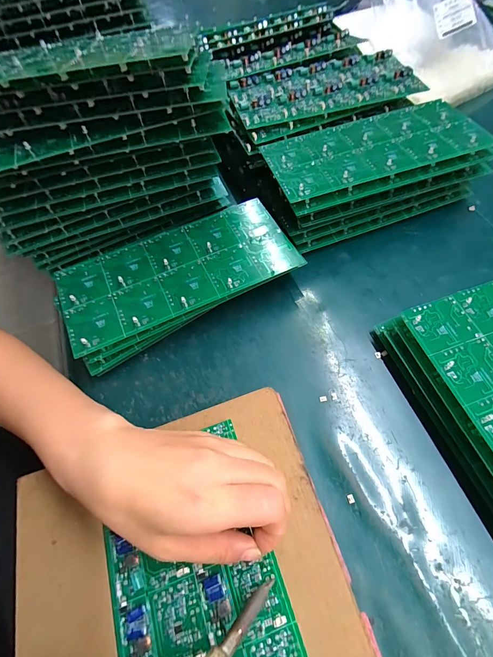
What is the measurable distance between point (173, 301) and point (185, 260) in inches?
2.04

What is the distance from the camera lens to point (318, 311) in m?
0.330

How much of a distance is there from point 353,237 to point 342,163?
0.079m

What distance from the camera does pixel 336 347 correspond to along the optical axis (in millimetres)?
309

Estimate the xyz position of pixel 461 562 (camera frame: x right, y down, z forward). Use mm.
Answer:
(156, 171, 209)

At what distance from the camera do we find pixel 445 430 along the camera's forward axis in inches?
9.84

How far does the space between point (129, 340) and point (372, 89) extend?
16.34 inches

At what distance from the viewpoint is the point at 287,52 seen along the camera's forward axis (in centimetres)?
46.2

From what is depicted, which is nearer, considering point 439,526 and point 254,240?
point 439,526

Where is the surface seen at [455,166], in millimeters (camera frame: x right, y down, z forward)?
(220, -168, 333)

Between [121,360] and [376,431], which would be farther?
[121,360]

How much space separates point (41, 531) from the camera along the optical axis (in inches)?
9.11

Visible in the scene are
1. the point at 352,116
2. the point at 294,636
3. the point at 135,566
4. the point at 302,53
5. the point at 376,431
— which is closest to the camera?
the point at 294,636

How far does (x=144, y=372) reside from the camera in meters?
0.313

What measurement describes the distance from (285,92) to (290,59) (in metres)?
0.088

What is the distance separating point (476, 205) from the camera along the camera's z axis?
0.386m

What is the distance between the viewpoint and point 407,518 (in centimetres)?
22.6

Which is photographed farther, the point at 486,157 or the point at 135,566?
the point at 486,157

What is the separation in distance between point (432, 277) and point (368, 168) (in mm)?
133

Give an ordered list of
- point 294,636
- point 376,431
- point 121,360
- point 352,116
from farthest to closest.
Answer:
1. point 352,116
2. point 121,360
3. point 376,431
4. point 294,636

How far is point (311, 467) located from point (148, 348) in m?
0.192

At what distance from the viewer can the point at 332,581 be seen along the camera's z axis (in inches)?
7.82

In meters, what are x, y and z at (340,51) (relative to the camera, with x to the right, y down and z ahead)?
(0.129, -0.368, 0.449)
